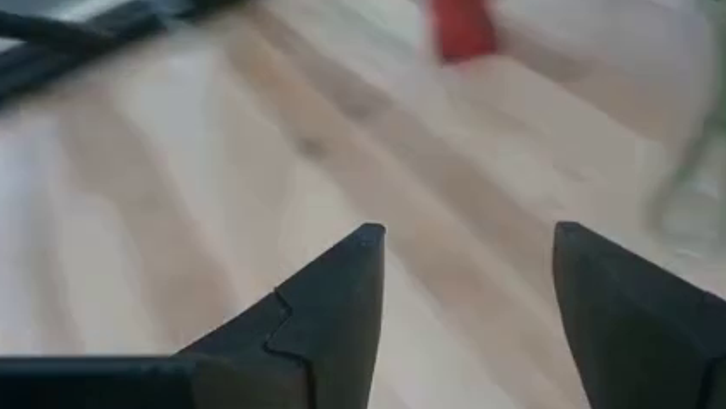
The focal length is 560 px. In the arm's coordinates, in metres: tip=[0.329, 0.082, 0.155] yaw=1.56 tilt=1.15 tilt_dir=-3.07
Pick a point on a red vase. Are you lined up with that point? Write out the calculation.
Red vase: at (462, 26)
Going straight down, the gripper lands: below the picture
Offset right in the picture ≈ -0.003 m
Offset up in the picture ≈ 0.310 m
Picture right, in the arm's axes = (cos(yaw), sin(yaw)) = (cos(1.56), sin(1.56)) = (0.011, 1.000)
Picture up, in the arm's axes = (-sin(yaw), cos(yaw)) = (-1.000, 0.011)
Move = offset right × picture right + offset up × picture up = -0.003 × (0.011, 1.000) + 0.310 × (-1.000, 0.011) = (-0.310, 0.000) m
Goal = tip + move = (0.329, 0.082) + (-0.310, 0.000) = (0.019, 0.082) m
Distance to move = √((-0.310)² + 0.000²) = 0.310 m
Lined up (within 0.02 m)? 0.310 ≥ 0.02, so no
